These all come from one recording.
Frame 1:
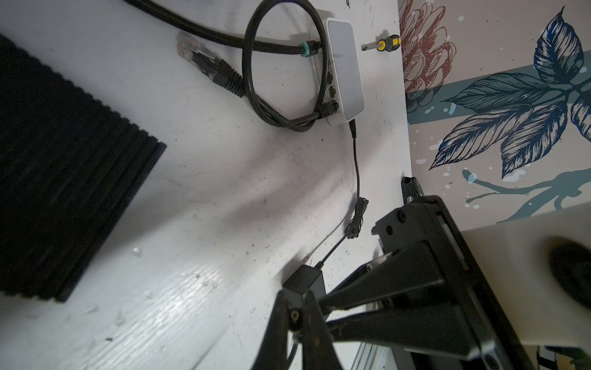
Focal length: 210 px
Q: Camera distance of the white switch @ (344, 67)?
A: 24.1 centimeters
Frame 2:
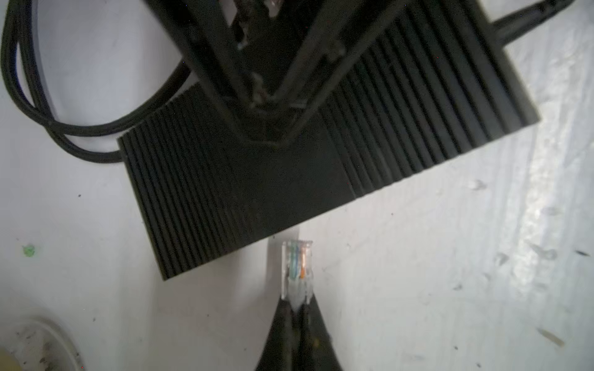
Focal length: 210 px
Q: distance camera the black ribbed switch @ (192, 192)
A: 8.7 centimeters
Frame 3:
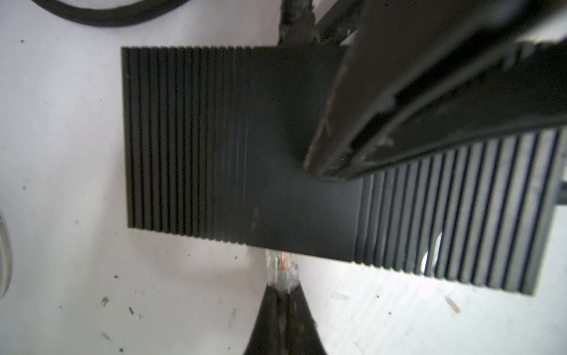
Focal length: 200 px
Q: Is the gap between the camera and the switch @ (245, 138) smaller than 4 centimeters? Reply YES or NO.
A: NO
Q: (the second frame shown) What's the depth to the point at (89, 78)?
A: 14.0 centimeters
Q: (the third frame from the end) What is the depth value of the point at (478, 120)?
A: 52.9 centimeters
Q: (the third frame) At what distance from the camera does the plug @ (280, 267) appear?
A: 8.4 centimeters
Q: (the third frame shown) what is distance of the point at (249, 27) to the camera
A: 8.7 centimeters
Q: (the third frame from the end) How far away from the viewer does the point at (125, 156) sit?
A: 8.6 centimeters
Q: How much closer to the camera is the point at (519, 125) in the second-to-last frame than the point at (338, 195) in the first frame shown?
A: 21.7 centimeters
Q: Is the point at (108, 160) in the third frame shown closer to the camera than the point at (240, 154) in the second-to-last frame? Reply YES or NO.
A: NO
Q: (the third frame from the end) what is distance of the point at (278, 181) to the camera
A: 19.2 centimeters
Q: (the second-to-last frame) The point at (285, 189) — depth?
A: 7.7 centimeters
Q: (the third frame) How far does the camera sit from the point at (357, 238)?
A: 6.5 centimeters
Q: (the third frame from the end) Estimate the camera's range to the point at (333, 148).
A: 26.8 centimeters
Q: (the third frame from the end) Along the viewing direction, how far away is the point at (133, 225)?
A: 11.0 centimeters
